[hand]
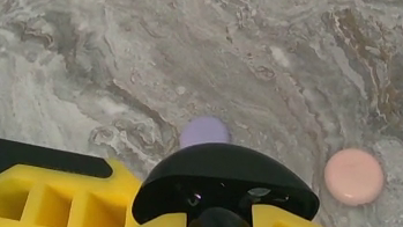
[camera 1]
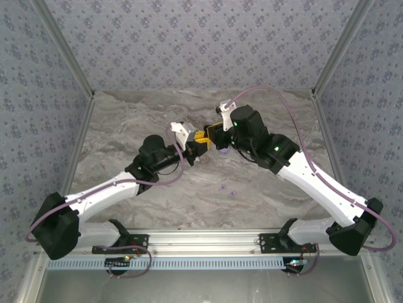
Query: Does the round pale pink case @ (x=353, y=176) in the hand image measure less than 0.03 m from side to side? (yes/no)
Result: No
